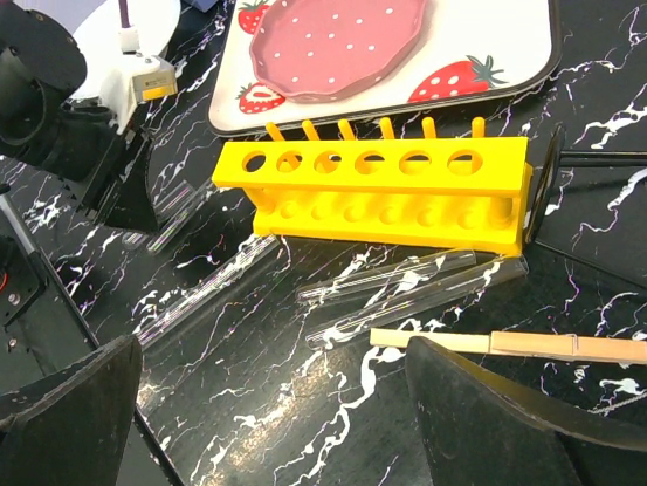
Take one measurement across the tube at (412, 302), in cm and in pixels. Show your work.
Actual size ≈ 18.1 cm
Endpoints: (307, 342), (525, 260)
Apparent size = √((525 − 307)² + (342 − 260)²) = 233 px
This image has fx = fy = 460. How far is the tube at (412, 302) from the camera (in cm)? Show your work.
Depth = focal length × actual size ÷ apparent size = 460 × 18.1 ÷ 233 = 35.7 cm
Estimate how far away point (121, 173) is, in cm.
41.4
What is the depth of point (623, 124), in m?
0.353
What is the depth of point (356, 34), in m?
0.484
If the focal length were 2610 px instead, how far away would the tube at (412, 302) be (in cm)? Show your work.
Depth = focal length × actual size ÷ apparent size = 2610 × 18.1 ÷ 233 = 202.8 cm
